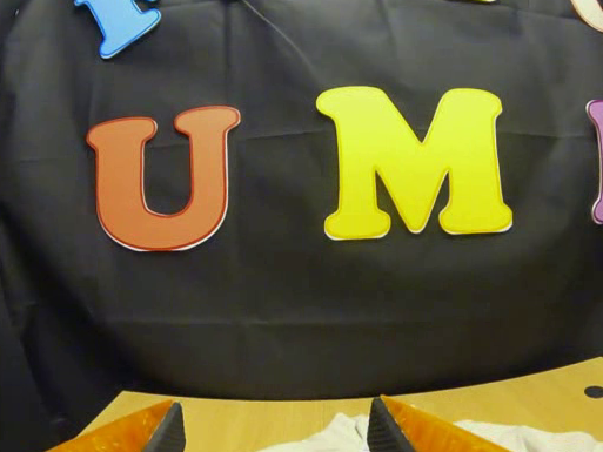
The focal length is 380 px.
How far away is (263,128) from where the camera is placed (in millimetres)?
650

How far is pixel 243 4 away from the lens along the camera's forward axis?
65.1 cm

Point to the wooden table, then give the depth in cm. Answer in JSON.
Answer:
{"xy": [530, 396], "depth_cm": 54.4}

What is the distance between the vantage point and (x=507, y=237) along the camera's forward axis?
61.7 centimetres

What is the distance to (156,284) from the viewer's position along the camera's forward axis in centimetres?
65.0

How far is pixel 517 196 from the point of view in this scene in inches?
24.24

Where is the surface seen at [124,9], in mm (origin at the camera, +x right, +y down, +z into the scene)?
(-385, -565, 646)

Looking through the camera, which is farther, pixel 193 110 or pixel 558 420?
pixel 193 110

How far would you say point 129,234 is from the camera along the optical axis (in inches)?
25.59

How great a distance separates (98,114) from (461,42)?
0.752m

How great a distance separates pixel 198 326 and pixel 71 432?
54.8cm

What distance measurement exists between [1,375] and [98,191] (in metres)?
0.537

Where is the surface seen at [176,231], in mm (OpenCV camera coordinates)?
(-223, 10, 648)

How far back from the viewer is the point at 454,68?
0.625m

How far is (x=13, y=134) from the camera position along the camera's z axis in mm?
617

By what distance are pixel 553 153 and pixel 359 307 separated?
51.7 cm

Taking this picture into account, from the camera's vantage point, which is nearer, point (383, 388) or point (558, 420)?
point (558, 420)
